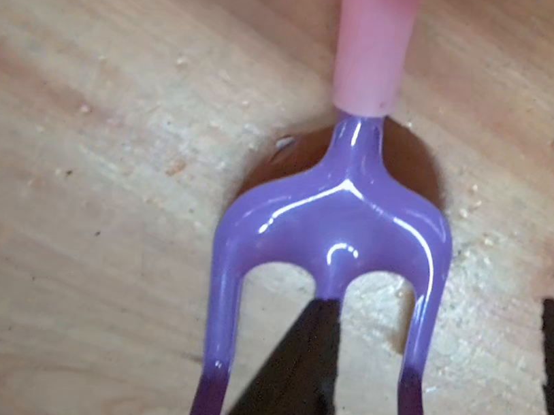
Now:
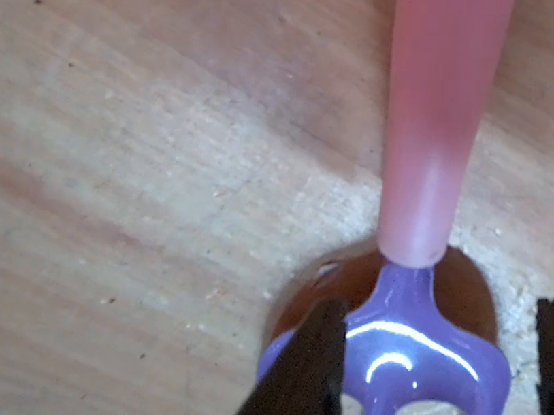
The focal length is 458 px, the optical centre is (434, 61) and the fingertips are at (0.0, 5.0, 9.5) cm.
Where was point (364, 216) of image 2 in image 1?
[319, 91]
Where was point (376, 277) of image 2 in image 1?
[328, 143]
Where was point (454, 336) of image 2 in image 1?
[401, 198]
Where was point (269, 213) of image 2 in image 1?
[229, 84]
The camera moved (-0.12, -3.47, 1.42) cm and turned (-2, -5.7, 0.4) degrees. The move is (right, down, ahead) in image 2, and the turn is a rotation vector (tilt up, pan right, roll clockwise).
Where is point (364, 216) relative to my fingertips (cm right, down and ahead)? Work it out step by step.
Same point in image 1: (319, 91)
Lens distortion: small
Corrected for the turn = (319, 91) rotated by (2, 5.7, -0.4) degrees = (367, 75)
Parallax in y = 75 − 216 = -141 px
Pixels from centre = 75 − 61 = 14 px
Depth = (focal length × move down − pixels from centre × move ahead) / parallax = (458 × (-3.47) − 14 × 1.42) / (-141) = (-1589.26 − 19.88) / (-141) = -1609.14 / (-141) = 11.4 cm
Right of the camera ≈ -1.7 cm
Down from the camera ≈ 3.6 cm
From the fingertips = (right, down, depth) − fingertips = (-1.7, 3.6, 11.4) − (0.0, 5.0, 9.5) = (-1.7, -1.4, 1.9) cm
Is that point where the fingertips would close? no
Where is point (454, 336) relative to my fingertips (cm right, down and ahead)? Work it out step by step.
Same point in image 1: (401, 198)
Lens distortion: small
Corrected for the turn = (401, 198) rotated by (2, 5.7, -0.4) degrees = (448, 181)
Parallax in y = 181 − 336 = -155 px
Pixels from centre = 181 − 61 = 120 px
Depth = (focal length × move down − pixels from centre × move ahead) / parallax = (458 × (-3.47) − 120 × 1.42) / (-155) = (-1589.26 − 170.4) / (-155) = -1759.66 / (-155) = 11.4 cm
Right of the camera ≈ 0.5 cm
Down from the camera ≈ 6.4 cm
From the fingertips = (right, down, depth) − fingertips = (0.5, 6.4, 11.4) − (0.0, 5.0, 9.5) = (0.5, 1.4, 1.9) cm
Is that point where the fingertips would close? no
